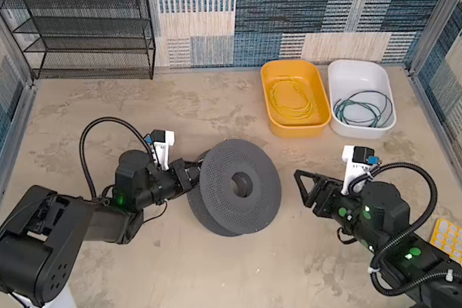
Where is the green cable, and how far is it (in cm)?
(363, 108), 113.1 cm
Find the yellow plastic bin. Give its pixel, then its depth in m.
(295, 99), 1.150 m
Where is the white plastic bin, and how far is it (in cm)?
(362, 93), 114.1 cm
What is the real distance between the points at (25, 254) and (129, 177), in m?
0.26
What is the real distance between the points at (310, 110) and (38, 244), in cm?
80.5
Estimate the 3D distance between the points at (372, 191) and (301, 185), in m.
0.16
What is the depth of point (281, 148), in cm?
105.1
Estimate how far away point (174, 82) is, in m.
1.21
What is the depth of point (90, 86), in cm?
119.9
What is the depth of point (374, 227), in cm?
63.4
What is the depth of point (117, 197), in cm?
75.4
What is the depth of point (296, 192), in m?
0.98
